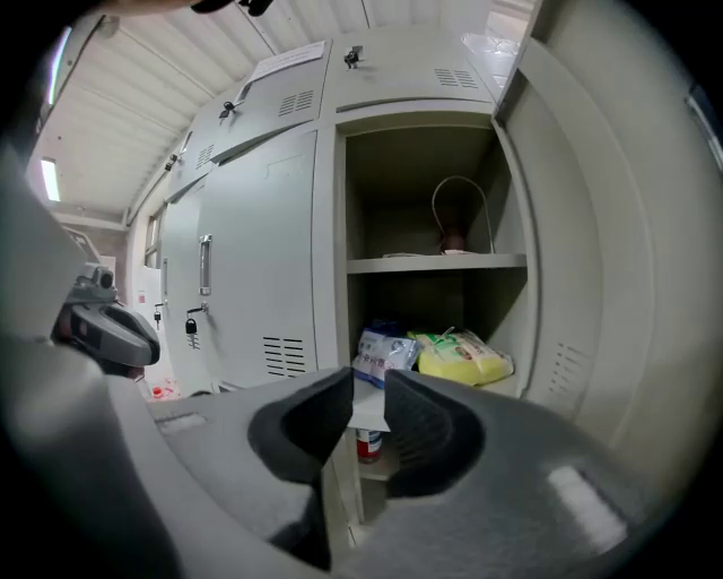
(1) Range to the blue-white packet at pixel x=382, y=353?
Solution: roughly 27.4 cm
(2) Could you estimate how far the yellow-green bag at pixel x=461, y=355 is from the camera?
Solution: roughly 24.7 cm
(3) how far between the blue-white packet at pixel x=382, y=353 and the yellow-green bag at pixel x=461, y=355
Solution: roughly 13.2 cm
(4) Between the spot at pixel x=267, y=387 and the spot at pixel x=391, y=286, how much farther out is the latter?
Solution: roughly 53.8 cm
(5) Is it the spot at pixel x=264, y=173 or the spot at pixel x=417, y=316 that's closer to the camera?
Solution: the spot at pixel x=264, y=173
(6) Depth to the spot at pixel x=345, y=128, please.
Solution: roughly 20.9 cm
